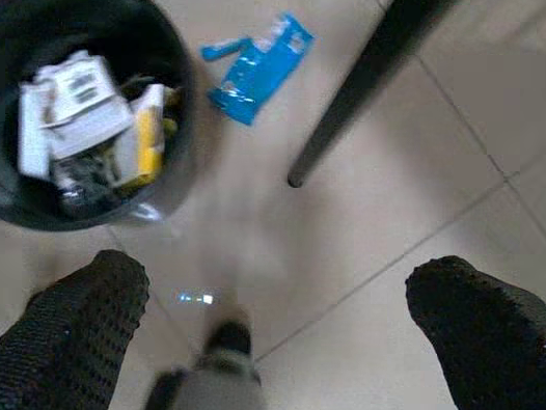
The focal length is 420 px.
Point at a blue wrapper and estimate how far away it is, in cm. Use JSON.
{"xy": [261, 69], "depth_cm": 62.4}
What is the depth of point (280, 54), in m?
0.622
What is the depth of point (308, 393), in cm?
64.2
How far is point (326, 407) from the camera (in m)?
0.641
